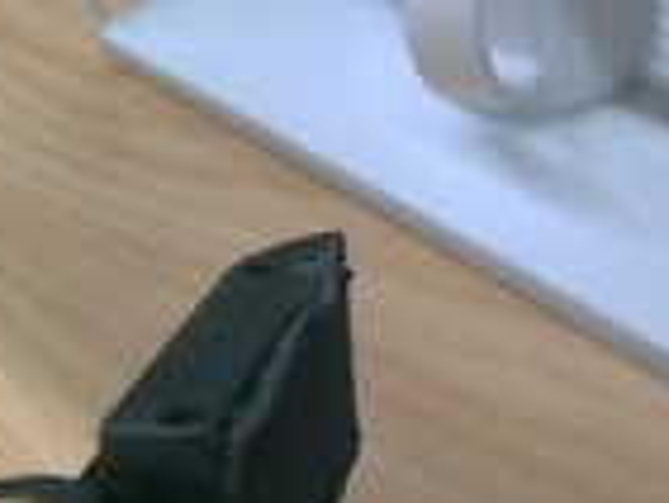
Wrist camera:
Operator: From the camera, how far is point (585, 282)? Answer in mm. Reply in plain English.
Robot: It's about 266 mm away.
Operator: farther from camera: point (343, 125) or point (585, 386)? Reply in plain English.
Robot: Looks like point (343, 125).
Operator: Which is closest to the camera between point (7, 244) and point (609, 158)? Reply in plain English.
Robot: Should be point (609, 158).
